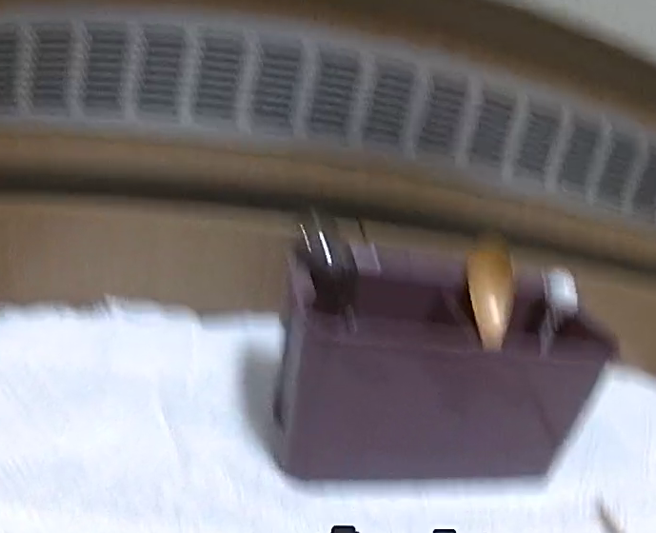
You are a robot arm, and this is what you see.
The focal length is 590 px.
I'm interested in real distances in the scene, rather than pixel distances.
<question>How far is it from the spot at (x=80, y=366) over to the spot at (x=348, y=380)?</question>
<answer>19 cm</answer>
<question>How far is it from the spot at (x=25, y=214) over to the spot at (x=263, y=160)?</question>
<answer>17 cm</answer>
<question>How far is it from the spot at (x=317, y=169) over to the spot at (x=276, y=144)?</question>
<answer>3 cm</answer>
